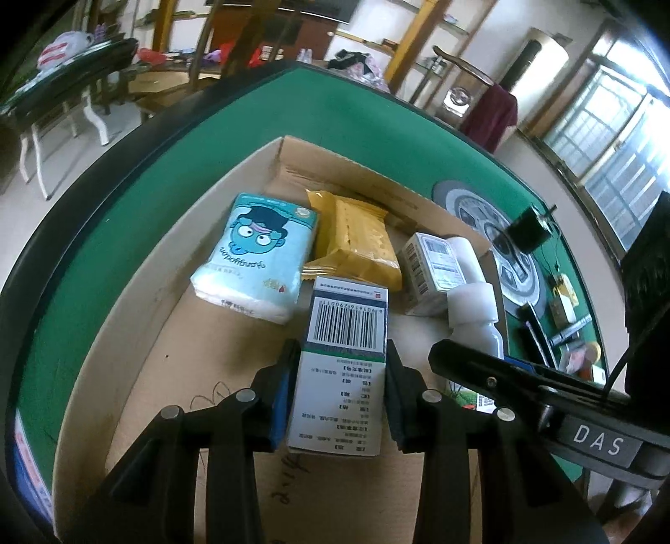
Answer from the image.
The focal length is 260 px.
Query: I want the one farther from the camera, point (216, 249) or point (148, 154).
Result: Point (148, 154).
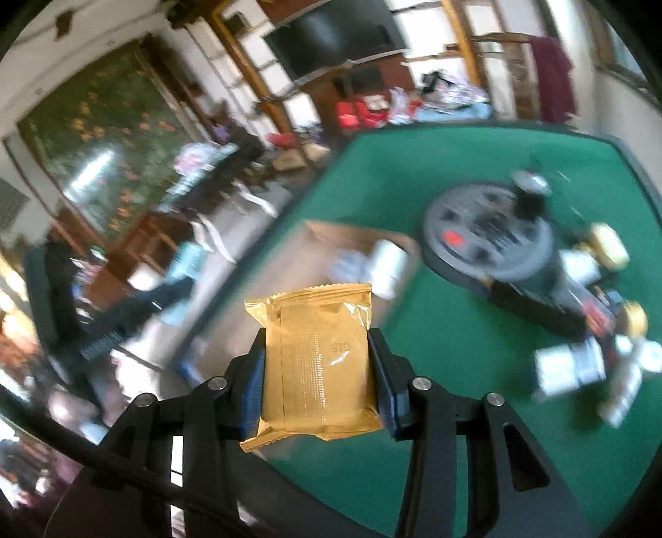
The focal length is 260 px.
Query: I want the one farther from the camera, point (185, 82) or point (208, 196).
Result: Point (185, 82).
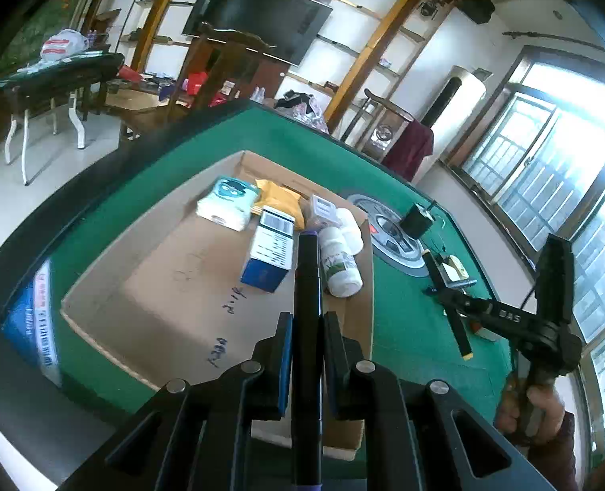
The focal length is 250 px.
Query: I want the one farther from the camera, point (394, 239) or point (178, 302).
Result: Point (394, 239).
